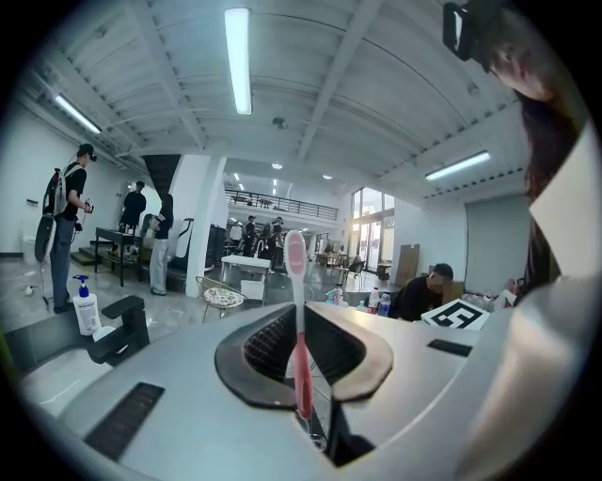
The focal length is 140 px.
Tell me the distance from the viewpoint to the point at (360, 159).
236.1 centimeters.

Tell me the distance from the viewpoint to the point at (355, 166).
263.8 centimeters.

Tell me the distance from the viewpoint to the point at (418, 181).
251.2 centimeters.

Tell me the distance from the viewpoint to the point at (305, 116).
160.7 centimeters.

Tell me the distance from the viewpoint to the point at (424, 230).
319.9 centimeters.

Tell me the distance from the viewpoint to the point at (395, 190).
296.9 centimeters.

